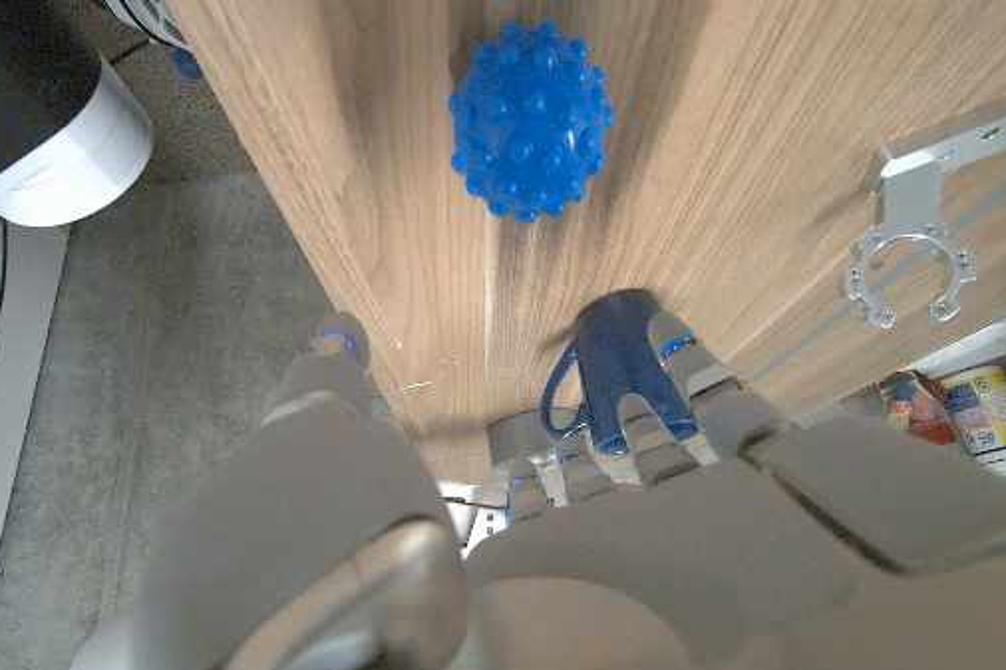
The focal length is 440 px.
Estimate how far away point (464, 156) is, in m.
0.17
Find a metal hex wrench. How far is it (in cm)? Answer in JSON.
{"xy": [921, 237], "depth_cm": 24.9}
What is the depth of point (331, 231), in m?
0.24
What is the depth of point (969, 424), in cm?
93.9
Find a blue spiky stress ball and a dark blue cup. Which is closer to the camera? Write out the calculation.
Blue spiky stress ball: pixel (533, 120), depth ≈ 14.7 cm
Dark blue cup: pixel (607, 374), depth ≈ 32.3 cm
Compare the depths: 14.7 < 32.3
Answer: blue spiky stress ball
